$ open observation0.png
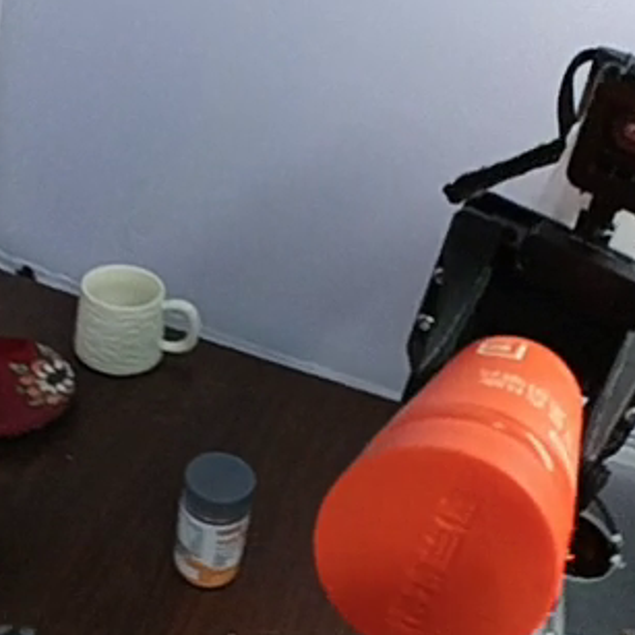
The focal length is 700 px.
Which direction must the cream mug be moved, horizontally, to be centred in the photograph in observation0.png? Right.
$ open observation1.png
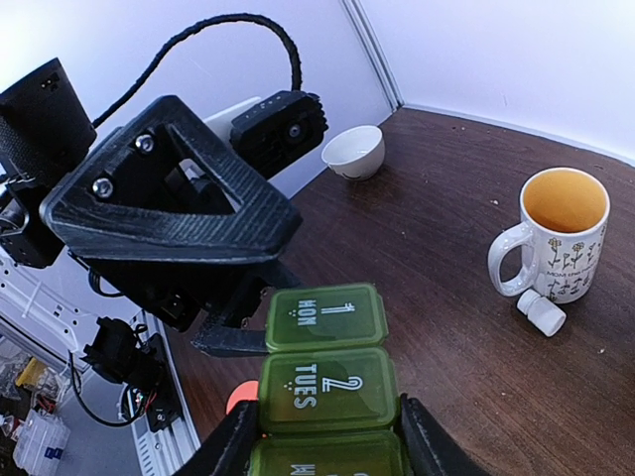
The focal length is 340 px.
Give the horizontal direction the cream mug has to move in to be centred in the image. Left.
